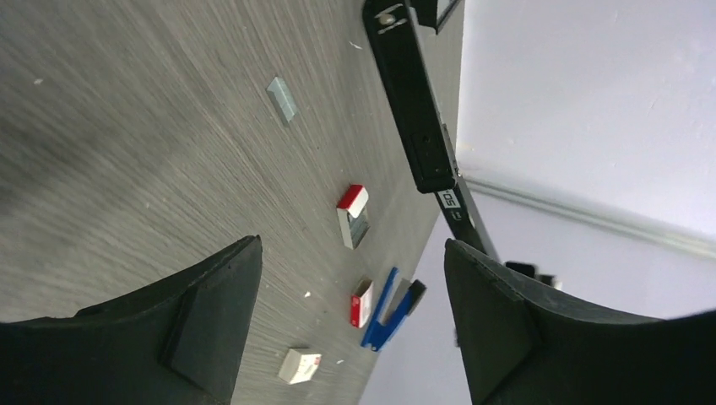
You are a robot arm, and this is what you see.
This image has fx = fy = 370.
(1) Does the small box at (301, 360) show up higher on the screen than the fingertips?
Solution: No.
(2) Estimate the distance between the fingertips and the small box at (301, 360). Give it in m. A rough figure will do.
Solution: The small box at (301, 360) is 0.27 metres away.
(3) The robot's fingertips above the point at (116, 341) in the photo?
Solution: Yes.
